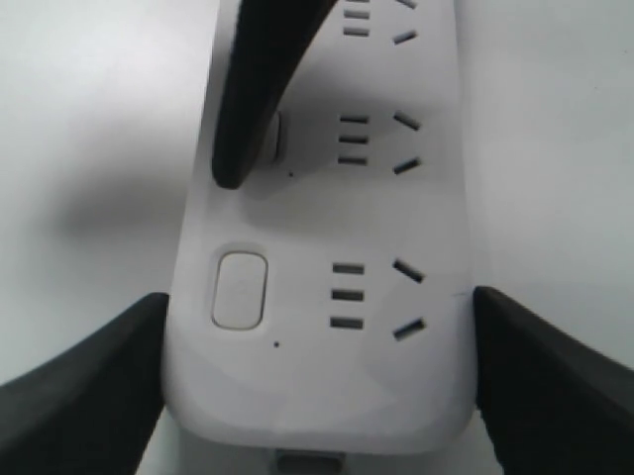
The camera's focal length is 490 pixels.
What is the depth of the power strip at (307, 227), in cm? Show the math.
Physical span: about 6.9 cm
Edge pixels: (182, 227), (468, 227)
Apparent span = 468 - 182 = 286 px
Distance from the camera = focal length * physical span / apparent span = 490 * 6.9 / 286 = 11.8 cm
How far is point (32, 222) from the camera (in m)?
0.15
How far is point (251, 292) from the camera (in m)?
0.11
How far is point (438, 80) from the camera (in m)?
0.14
